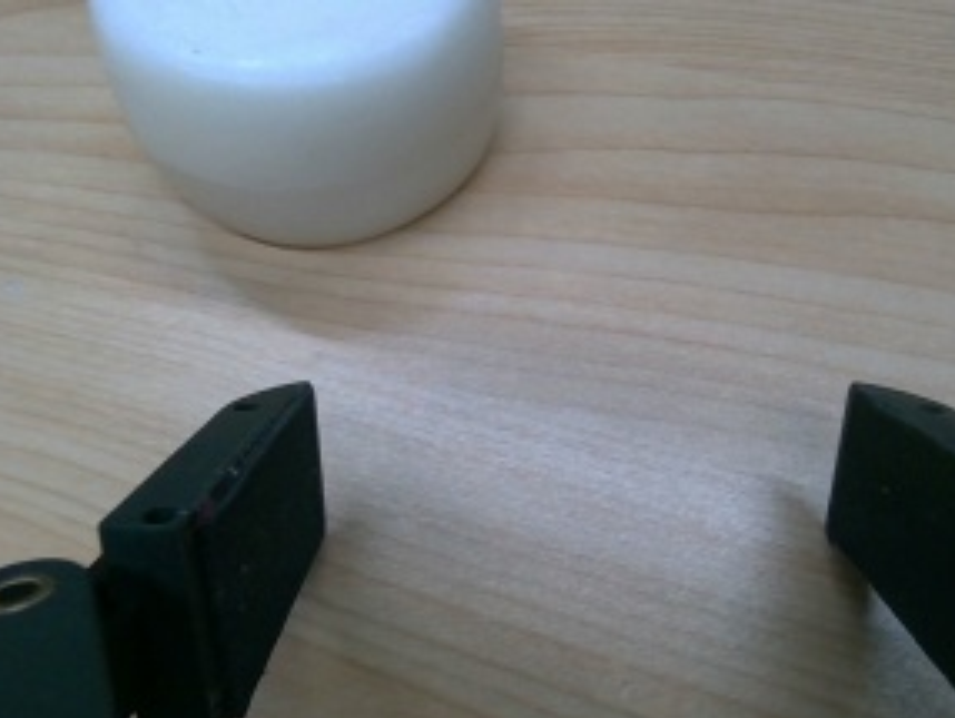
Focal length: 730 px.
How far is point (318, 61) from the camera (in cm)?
10.1
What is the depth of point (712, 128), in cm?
14.4
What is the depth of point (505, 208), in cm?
13.4
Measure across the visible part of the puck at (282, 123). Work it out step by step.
Real span ≈ 5.8 cm
Opposite edges: (131, 123), (495, 123)
Apparent span = 495 − 131 = 364 px
